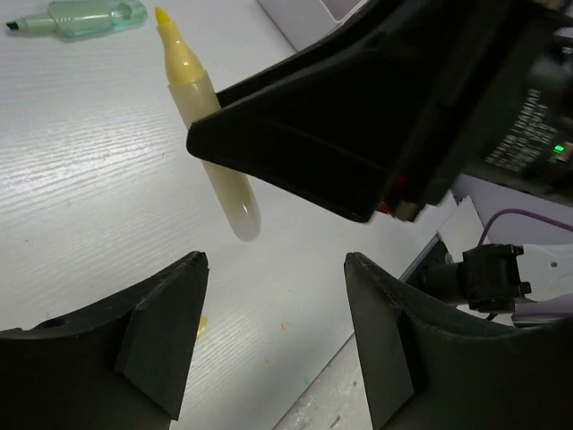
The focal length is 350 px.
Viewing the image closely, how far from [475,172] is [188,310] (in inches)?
5.18

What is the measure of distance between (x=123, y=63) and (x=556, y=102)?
0.322 meters

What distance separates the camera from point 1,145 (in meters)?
0.237

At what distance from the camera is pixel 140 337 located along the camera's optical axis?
8.5 cm

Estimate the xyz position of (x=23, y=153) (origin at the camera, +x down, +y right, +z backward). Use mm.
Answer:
(-47, -188, -245)

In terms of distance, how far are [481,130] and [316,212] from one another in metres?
0.313

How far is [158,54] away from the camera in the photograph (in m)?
0.336

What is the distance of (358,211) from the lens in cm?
13.9

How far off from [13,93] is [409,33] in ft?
0.905

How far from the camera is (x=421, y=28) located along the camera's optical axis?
10.9cm

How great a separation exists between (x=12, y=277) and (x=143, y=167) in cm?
12.4

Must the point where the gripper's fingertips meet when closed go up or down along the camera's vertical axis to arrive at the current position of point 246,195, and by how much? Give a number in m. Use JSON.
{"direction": "up", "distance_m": 0.028}

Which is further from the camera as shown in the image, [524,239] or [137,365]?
[524,239]

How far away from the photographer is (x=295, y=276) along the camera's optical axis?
38.4 centimetres

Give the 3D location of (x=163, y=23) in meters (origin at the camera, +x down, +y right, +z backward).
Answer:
(-0.077, -0.049, -0.136)

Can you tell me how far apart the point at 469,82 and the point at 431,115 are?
0.015 meters

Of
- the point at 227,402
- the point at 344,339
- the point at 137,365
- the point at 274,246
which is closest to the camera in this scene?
the point at 137,365

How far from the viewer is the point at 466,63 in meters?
0.109

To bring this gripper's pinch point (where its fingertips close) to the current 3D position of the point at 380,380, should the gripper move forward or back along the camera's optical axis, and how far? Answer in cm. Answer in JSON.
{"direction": "back", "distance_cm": 5.2}

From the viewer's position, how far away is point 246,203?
17.9 cm

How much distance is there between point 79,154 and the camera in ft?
0.881

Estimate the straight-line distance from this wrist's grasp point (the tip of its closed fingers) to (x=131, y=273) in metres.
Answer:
0.173

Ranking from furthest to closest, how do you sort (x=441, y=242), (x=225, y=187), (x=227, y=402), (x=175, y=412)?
(x=441, y=242) > (x=227, y=402) > (x=225, y=187) > (x=175, y=412)

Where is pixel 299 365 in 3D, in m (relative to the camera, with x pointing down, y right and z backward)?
(0.150, 0.011, -0.360)

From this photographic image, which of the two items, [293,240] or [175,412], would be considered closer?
[175,412]

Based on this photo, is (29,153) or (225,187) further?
(29,153)

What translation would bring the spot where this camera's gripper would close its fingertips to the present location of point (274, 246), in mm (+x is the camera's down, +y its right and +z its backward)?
(12, -10, -225)
